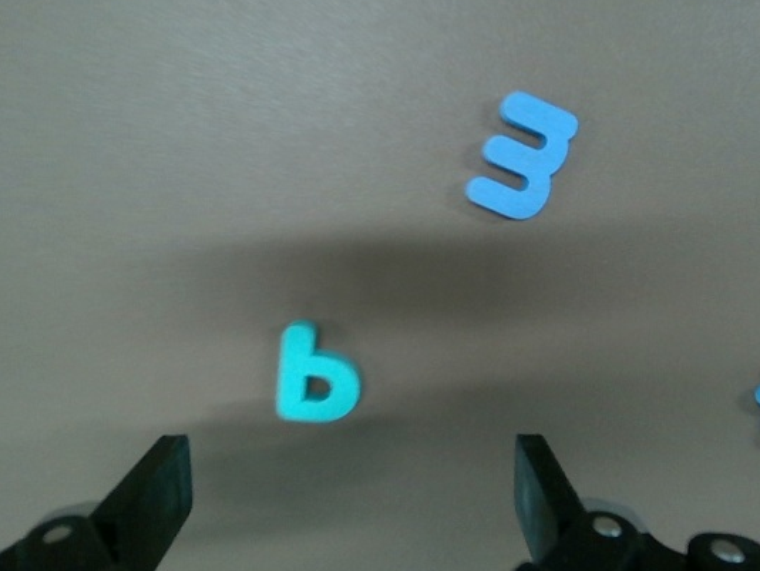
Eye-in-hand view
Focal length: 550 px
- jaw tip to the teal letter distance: 31 mm
